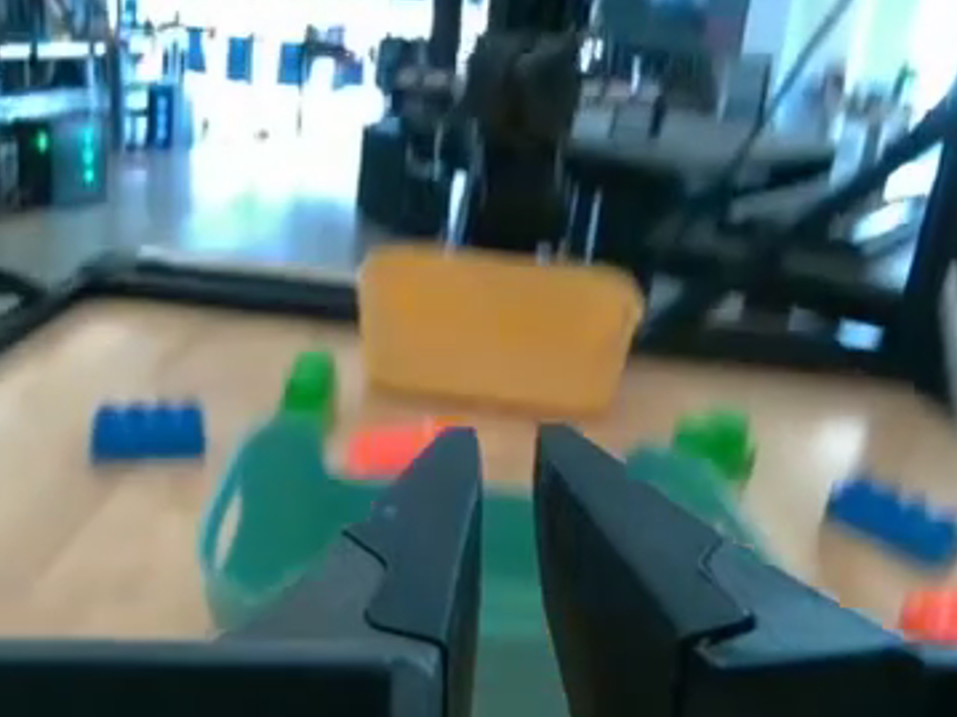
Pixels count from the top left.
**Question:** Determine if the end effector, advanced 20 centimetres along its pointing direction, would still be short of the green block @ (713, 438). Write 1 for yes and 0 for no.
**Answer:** 1

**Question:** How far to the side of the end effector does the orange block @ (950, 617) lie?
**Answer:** From here, 22.9 centimetres right.

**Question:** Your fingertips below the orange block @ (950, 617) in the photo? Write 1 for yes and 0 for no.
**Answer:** 0.

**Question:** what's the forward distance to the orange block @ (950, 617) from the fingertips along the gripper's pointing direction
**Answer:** Around 22.5 centimetres forward.

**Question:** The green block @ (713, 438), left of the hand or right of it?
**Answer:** Right, that's it.

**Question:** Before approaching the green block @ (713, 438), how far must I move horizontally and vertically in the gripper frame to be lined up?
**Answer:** Move 16.5 centimetres right and 18.5 centimetres down.

